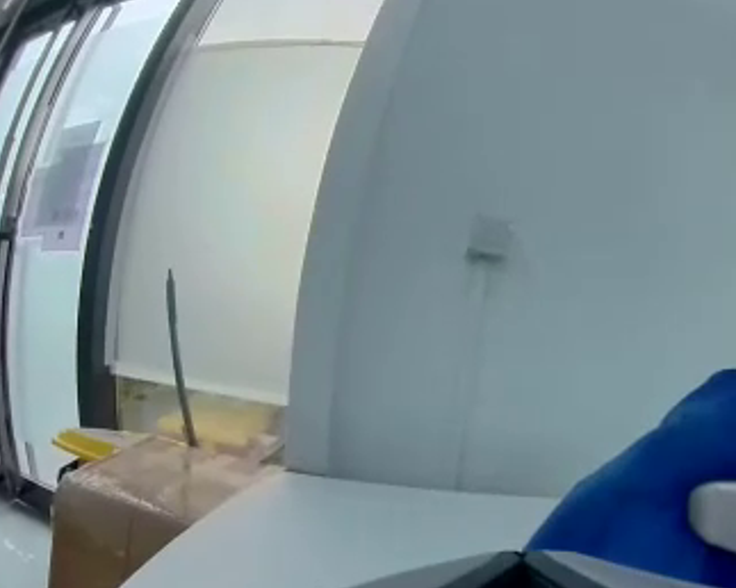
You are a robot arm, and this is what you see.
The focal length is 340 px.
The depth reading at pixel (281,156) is 46.6 in.
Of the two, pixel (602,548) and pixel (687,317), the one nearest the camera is pixel (602,548).
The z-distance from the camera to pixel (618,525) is 3.2 in.
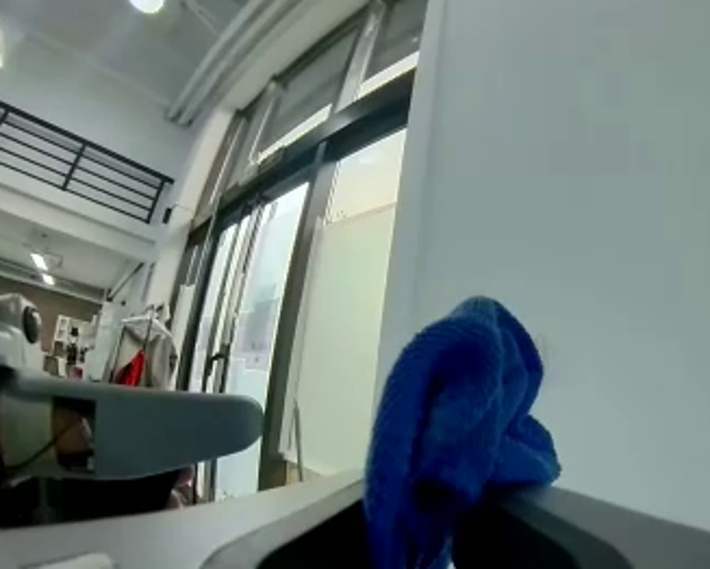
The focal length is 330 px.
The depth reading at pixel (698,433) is 11.7 in.
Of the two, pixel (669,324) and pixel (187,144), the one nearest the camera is pixel (669,324).
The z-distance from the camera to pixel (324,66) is 111.5 in.
